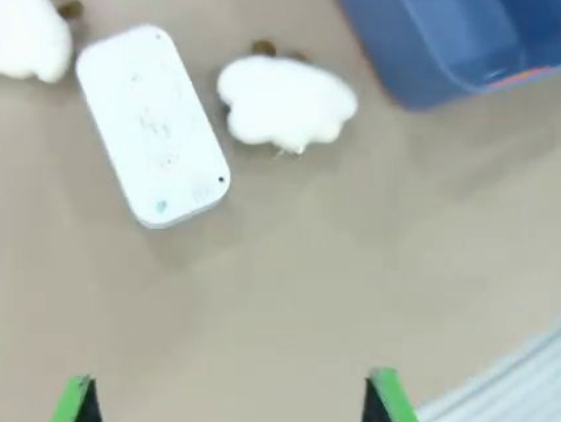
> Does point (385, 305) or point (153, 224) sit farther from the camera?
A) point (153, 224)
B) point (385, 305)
B)
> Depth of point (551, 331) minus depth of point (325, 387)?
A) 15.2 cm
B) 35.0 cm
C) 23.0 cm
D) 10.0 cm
C)
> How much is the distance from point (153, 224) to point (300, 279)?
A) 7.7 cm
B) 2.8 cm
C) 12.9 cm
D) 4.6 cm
C)
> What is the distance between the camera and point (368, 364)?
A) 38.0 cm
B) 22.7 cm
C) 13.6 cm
A)
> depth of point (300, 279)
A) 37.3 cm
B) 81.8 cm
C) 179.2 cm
A)
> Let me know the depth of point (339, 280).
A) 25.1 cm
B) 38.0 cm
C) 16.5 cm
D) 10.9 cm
B)
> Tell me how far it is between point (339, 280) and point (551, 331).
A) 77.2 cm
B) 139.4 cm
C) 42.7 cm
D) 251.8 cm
C)
